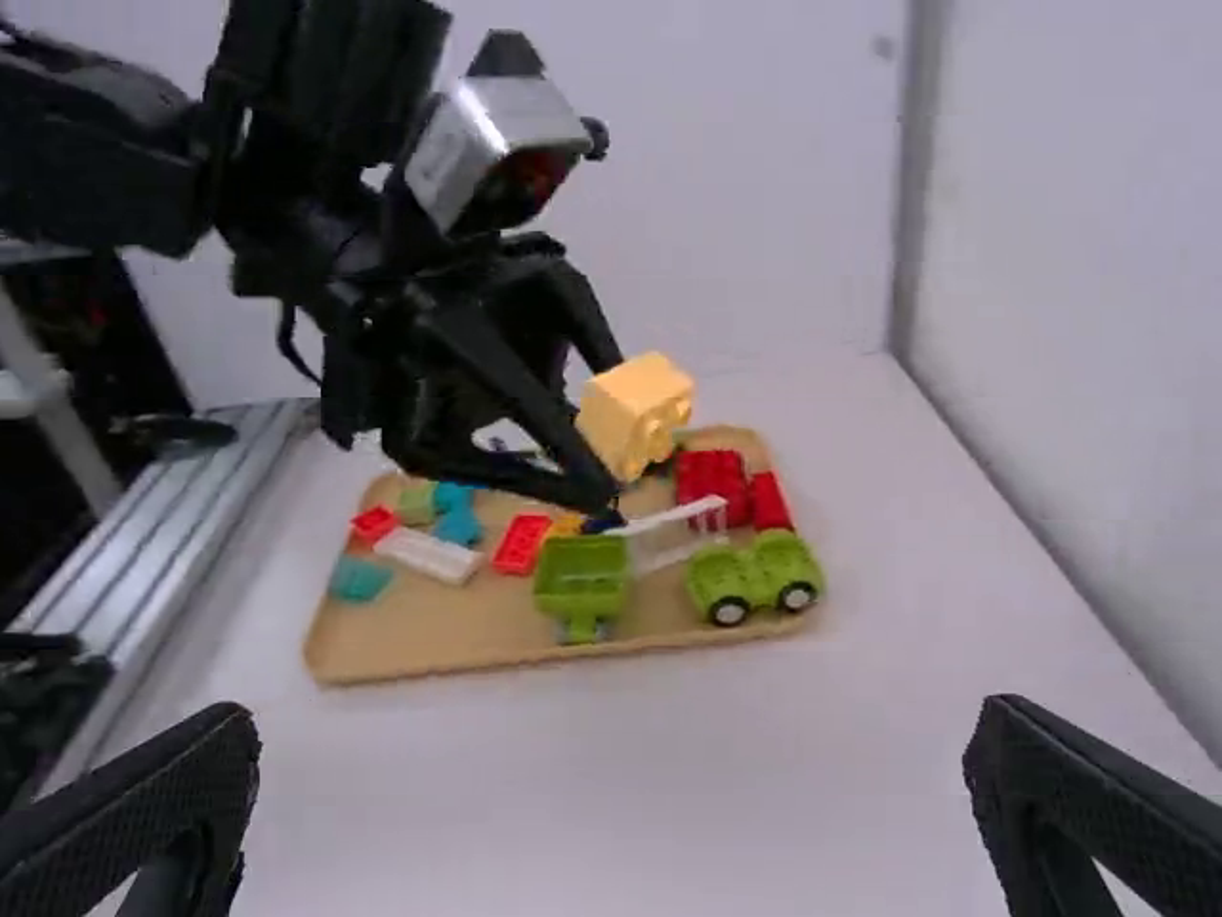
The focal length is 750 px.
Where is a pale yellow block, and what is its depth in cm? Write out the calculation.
Pixel: (634, 405)
Edges: (591, 446), (687, 374)
Size in the image = sqrt((687 - 591)^2 + (446 - 374)^2) = 120 px
Physical size: about 3.9 cm
Depth = focal length * physical size / size in the image = 750 * 3.9 / 120 = 24.4 cm
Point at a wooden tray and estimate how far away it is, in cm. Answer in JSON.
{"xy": [426, 625], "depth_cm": 56.8}
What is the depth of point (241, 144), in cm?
28.6
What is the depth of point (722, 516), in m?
0.595
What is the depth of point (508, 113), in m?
0.211
